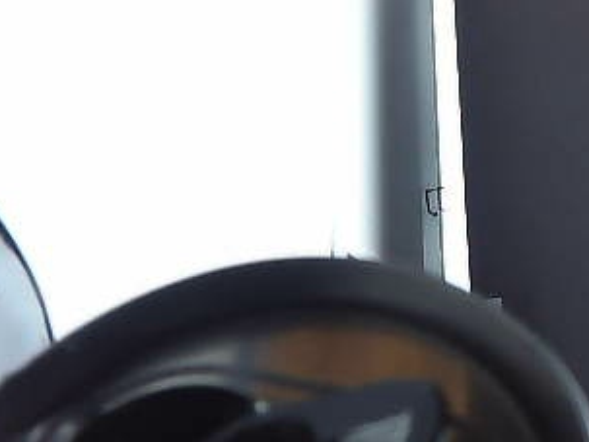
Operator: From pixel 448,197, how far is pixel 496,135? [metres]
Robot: About 0.054 metres.
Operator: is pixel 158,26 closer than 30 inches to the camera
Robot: yes
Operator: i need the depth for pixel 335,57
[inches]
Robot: Maybe 19.7 inches.
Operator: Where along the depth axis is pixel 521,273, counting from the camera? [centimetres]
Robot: Maybe 53.7 centimetres.
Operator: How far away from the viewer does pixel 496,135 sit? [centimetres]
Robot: Close to 58.8 centimetres.
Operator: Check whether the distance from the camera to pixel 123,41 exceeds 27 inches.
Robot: no
